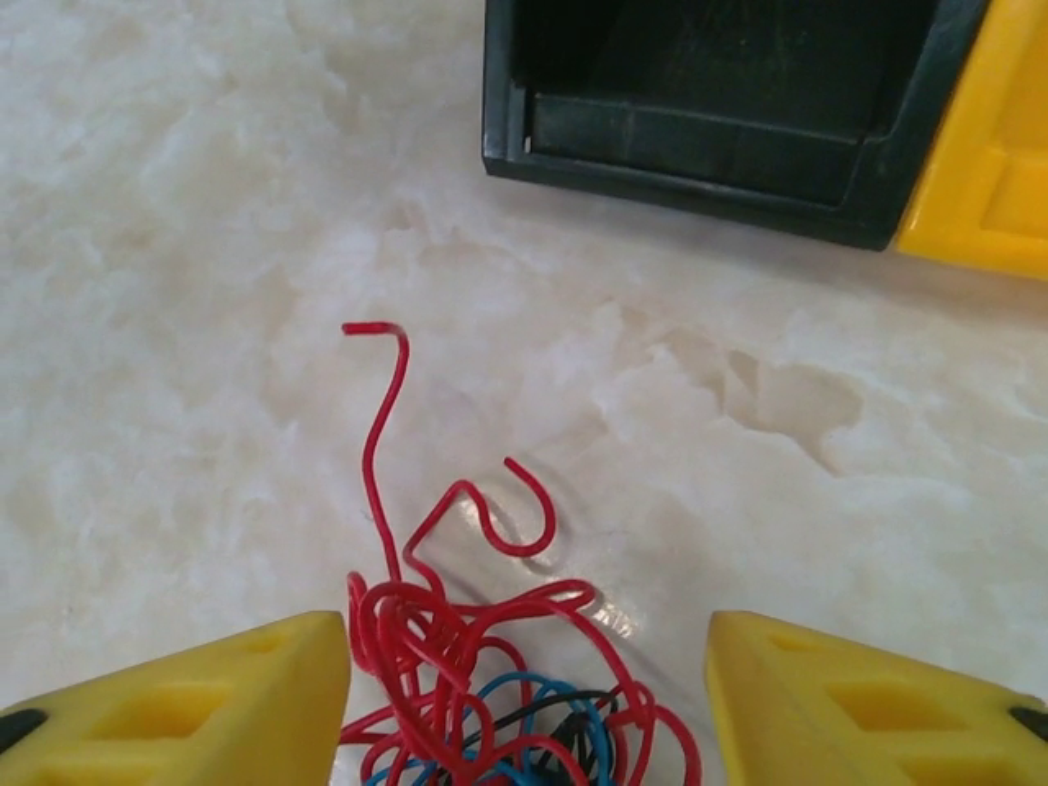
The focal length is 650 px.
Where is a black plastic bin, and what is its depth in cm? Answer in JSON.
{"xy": [839, 82], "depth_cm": 21.6}
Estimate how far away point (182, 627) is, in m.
0.20
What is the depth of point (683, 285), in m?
0.20
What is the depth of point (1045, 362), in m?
0.17
